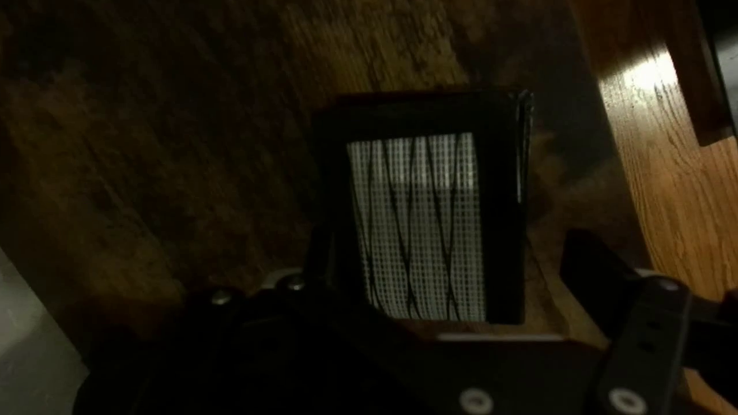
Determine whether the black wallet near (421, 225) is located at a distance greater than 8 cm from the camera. Yes.
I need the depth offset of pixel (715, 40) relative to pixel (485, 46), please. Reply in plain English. Compared with pixel (485, 46), pixel (715, 40) is farther from the lens by 57.3 cm.
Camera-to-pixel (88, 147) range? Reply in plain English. Seen from the camera, pixel (88, 147) lies at a depth of 23.6 cm.
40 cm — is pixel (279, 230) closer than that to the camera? Yes.
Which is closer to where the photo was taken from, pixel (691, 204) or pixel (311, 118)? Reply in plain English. Comparing pixel (691, 204) with pixel (311, 118), the nearer to the camera is pixel (311, 118).
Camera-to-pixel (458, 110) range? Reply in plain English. Pixel (458, 110) has a depth from the camera of 18.0 cm.
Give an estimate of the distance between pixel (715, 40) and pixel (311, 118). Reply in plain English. Pixel (715, 40) and pixel (311, 118) are 89.6 cm apart.
